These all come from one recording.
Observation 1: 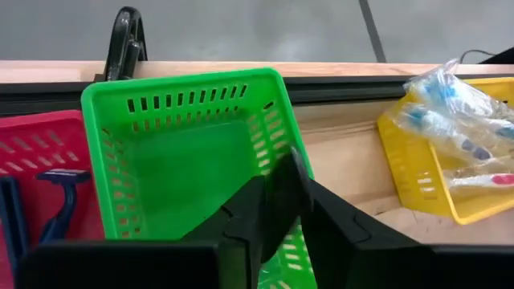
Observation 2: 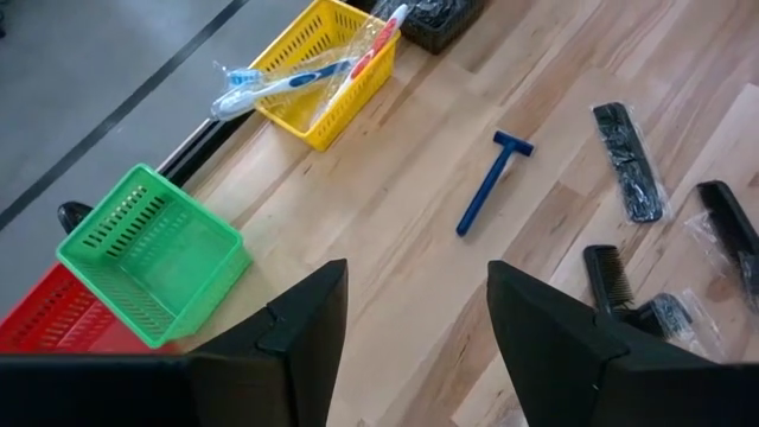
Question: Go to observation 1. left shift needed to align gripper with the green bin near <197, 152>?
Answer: Yep.

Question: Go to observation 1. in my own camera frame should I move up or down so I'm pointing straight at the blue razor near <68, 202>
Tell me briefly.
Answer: That's a move down.

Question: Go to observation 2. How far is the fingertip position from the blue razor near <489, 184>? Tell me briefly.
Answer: 273 mm from the fingertips.

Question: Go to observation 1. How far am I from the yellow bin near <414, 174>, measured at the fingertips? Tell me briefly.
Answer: I'd put it at 168 mm.

